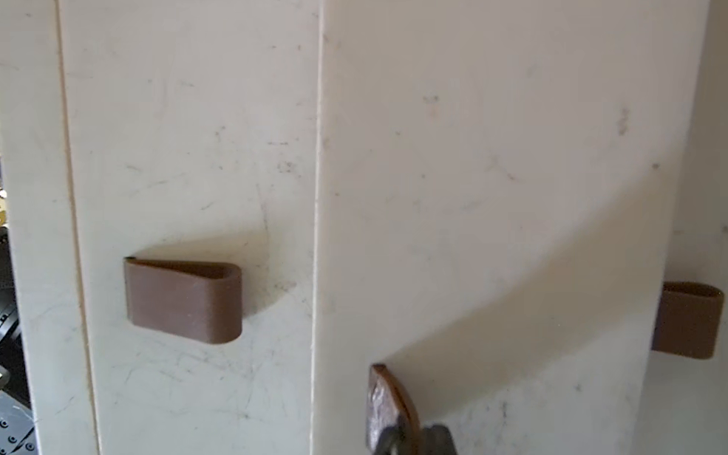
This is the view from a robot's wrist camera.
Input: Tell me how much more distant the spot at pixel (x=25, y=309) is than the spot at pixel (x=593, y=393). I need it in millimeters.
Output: by 48 mm
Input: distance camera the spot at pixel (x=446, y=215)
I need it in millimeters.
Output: That's 103 mm.
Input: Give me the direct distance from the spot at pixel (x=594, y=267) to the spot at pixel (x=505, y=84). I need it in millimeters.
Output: The distance is about 43 mm.
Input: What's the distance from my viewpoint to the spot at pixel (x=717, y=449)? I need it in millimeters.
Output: Approximately 175 mm.
